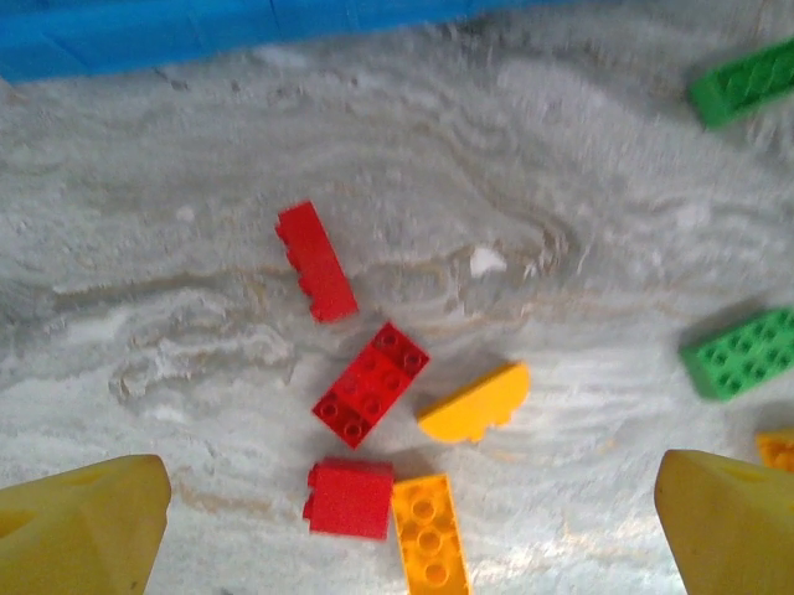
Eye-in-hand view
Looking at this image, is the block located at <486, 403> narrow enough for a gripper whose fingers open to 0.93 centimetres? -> no
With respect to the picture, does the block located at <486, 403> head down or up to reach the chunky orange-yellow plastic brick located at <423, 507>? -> down
